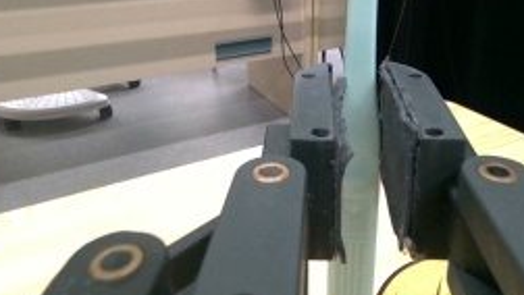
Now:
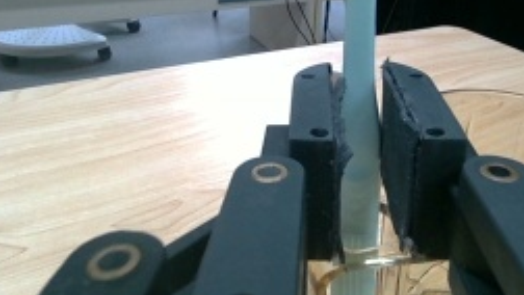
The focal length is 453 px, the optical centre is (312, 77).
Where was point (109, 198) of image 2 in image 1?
out of view
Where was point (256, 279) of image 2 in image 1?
on the gripper
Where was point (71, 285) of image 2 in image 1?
on the gripper
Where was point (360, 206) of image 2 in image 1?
moved
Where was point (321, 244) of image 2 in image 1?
on the gripper
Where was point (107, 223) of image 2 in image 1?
out of view
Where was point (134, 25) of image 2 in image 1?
[134, 82]
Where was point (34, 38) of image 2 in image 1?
[36, 101]
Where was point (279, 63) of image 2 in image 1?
hidden
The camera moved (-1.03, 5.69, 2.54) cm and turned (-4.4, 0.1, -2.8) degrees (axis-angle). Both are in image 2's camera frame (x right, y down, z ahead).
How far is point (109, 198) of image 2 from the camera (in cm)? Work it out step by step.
Match in image 1: out of view, so can't triangulate
Depth by eye ≈ 24.7 cm
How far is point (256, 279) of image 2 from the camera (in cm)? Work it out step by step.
Match in image 1: it moves with the camera, so can't triangulate
Depth by eye ≈ 5.2 cm
